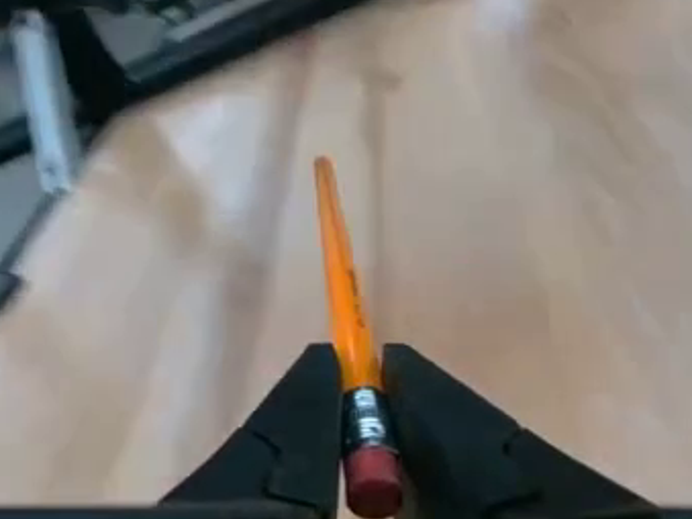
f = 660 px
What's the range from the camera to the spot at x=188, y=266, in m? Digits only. 0.289
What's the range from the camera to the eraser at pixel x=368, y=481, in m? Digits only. 0.073
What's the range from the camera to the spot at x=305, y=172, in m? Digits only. 0.312
